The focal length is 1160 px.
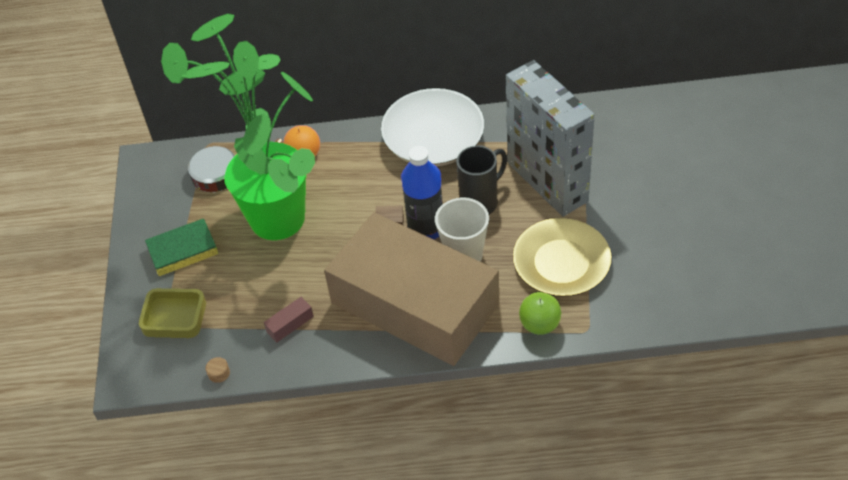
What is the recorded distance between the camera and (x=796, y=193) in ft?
6.384

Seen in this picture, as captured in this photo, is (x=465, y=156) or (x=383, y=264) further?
(x=465, y=156)

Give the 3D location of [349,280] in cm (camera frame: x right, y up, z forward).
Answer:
(-11.5, -6.2, 178.1)

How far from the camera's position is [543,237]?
1.910 metres

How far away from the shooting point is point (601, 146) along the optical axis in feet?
6.697

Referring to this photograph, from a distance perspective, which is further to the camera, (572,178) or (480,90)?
(480,90)

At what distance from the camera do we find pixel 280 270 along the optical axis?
75.42 inches

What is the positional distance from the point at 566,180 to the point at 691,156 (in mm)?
275

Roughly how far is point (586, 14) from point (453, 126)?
41.2 cm

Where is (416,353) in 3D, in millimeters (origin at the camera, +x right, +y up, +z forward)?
(-12, -176, 1798)

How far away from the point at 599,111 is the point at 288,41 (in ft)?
2.064

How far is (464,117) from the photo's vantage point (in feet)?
6.832

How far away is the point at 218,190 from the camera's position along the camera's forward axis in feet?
6.645

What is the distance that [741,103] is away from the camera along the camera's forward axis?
6.835 ft

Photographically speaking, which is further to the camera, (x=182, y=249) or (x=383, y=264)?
(x=182, y=249)

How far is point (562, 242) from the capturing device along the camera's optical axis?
1.908 meters

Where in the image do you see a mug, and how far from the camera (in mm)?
[480, 175], 1875 mm

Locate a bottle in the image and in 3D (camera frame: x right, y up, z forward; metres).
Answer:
[421,193], at (-0.004, 0.074, 1.838)

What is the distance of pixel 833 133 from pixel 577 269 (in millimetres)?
545
